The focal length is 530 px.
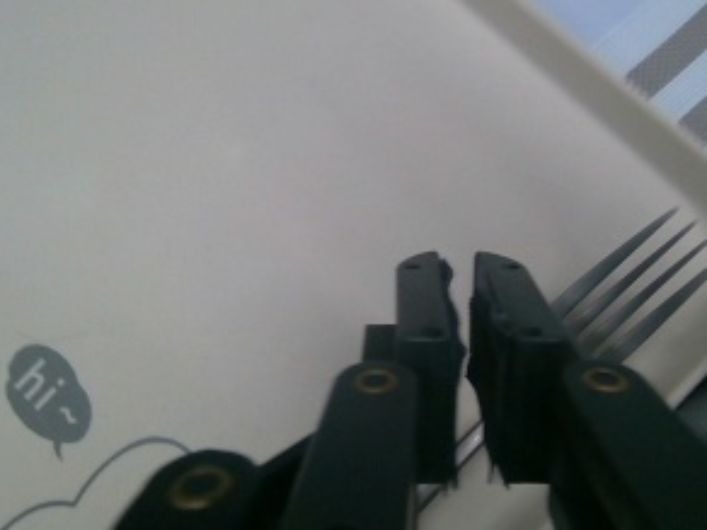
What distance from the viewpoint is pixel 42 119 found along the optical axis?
0.184 m

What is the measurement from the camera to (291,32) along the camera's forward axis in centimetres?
18.1

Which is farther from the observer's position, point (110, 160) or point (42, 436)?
point (110, 160)

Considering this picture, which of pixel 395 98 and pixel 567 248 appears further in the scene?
pixel 395 98

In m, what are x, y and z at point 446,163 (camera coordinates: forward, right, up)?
(0.160, 0.029, 0.031)

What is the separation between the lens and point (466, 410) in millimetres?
131

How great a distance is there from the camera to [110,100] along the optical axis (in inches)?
7.21

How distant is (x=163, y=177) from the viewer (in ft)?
0.565

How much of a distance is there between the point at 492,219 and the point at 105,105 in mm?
132

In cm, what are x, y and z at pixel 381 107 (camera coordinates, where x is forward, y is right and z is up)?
(16.8, 0.9, 5.0)

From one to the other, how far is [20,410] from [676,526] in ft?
0.552

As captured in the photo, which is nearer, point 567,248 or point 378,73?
point 567,248

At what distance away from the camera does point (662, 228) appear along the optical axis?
5.66 inches

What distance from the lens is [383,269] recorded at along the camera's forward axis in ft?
0.505

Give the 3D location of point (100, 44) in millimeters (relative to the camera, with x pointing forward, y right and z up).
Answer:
(190, -86, 76)

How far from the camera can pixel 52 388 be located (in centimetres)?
15.9

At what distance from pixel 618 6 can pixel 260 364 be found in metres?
0.165

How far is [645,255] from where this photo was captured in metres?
0.143

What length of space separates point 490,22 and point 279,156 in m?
0.081

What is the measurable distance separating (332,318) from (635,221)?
0.093 m

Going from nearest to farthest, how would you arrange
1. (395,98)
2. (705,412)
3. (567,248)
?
(705,412)
(567,248)
(395,98)

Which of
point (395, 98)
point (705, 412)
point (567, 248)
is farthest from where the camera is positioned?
point (395, 98)
